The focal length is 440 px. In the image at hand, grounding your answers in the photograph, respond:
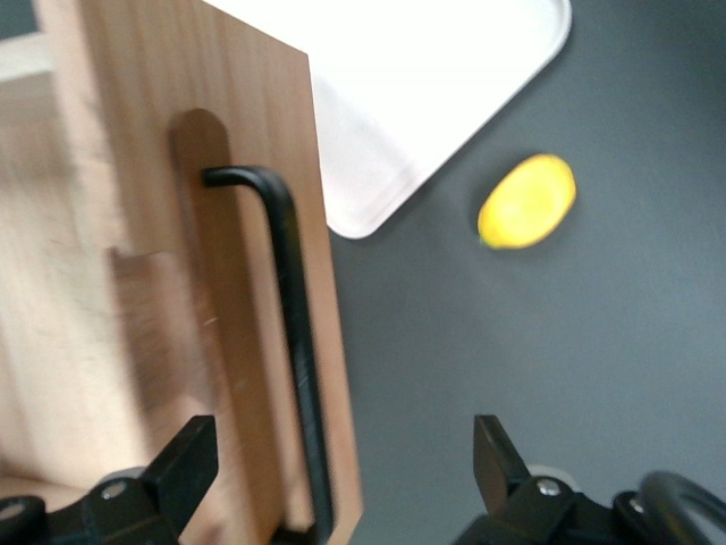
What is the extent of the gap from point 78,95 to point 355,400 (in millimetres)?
415

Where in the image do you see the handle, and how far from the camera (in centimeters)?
[298,341], 16.1 centimeters

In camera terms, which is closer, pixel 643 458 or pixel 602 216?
pixel 602 216

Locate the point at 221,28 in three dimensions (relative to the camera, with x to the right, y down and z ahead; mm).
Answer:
(-57, -95, 168)

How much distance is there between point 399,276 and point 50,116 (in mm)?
294

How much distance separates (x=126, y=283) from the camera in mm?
143

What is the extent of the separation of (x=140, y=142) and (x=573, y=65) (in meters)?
0.328

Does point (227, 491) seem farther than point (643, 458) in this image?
No

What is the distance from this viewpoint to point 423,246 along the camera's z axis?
412 mm

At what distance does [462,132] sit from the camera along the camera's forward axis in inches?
14.67

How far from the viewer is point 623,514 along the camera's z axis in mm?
88

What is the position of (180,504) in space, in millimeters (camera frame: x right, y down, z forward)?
(-49, 61, 114)

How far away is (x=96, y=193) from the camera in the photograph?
12.4 centimetres

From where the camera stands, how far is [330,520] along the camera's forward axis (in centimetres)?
18.0

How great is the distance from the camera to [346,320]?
46.2 cm

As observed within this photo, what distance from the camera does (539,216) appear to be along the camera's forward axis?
0.334m

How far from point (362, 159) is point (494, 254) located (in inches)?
5.88

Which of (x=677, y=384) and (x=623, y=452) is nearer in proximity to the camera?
(x=677, y=384)
